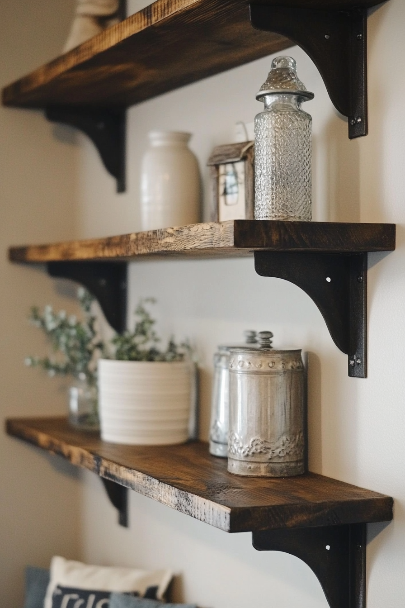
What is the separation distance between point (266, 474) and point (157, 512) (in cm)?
63

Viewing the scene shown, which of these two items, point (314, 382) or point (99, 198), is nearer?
point (314, 382)

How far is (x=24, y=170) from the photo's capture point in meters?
2.05

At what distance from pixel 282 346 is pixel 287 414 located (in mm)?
164

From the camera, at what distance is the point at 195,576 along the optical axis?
63.0 inches

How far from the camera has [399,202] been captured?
1071 millimetres

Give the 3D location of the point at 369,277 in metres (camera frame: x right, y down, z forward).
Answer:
(0.24, -0.04, 1.13)

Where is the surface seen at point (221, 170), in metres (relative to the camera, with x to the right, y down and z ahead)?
(0.03, -0.24, 1.39)

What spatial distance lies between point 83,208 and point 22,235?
0.18 m

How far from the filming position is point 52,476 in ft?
6.81

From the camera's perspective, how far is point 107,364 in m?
1.58

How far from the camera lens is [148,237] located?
4.09ft

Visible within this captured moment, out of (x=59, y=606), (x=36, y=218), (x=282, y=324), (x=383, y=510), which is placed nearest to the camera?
(x=383, y=510)

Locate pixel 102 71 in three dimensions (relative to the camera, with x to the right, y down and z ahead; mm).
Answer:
(-202, -469, 1569)

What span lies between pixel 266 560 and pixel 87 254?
0.66 metres

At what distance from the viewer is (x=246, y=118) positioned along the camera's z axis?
143 cm

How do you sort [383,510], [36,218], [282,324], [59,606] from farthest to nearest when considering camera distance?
[36,218], [59,606], [282,324], [383,510]

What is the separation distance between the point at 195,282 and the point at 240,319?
0.64ft

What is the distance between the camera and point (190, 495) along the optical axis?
108 cm

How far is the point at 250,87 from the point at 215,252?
389mm

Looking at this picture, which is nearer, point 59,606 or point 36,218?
point 59,606

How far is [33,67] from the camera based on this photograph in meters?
2.06

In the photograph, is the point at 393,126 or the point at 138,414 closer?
the point at 393,126
